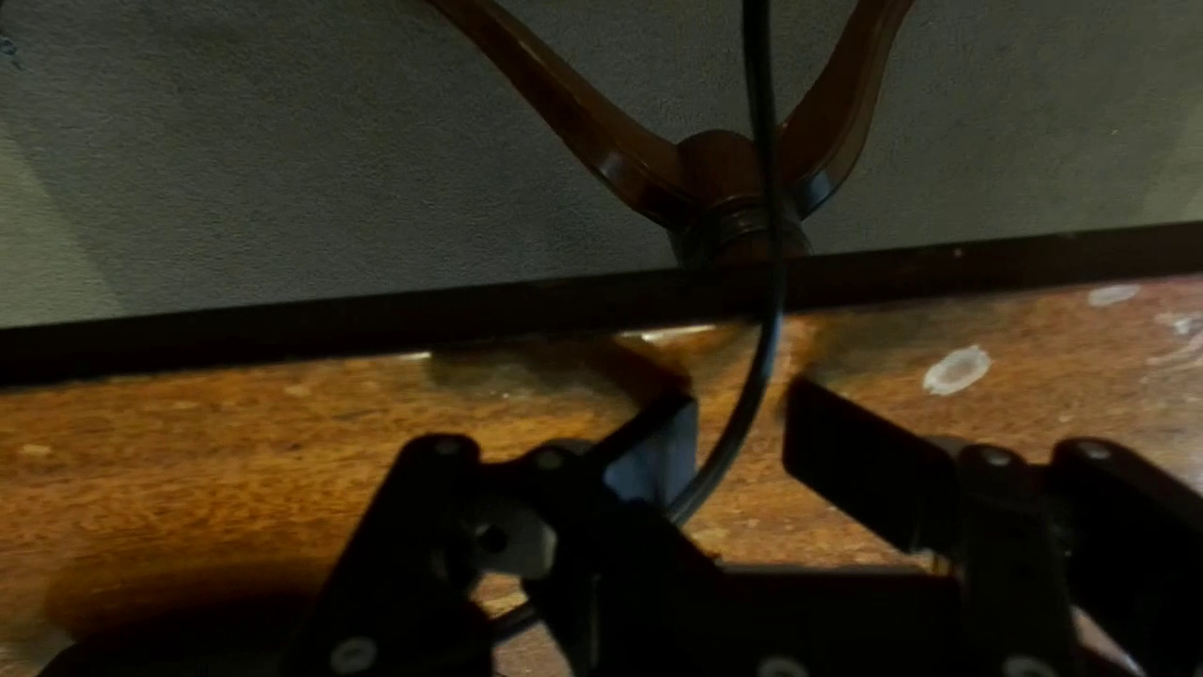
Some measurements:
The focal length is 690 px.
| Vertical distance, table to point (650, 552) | 5.6 cm |
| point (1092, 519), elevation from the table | 5.0 cm |
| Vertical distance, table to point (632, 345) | 0.0 cm |
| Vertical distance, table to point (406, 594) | 5.8 cm |
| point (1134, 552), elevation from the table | 5.8 cm |
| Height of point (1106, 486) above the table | 4.8 cm |
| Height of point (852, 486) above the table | 2.6 cm |
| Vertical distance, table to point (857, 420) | 1.9 cm |
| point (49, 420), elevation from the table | 0.0 cm |
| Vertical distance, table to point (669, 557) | 5.8 cm |
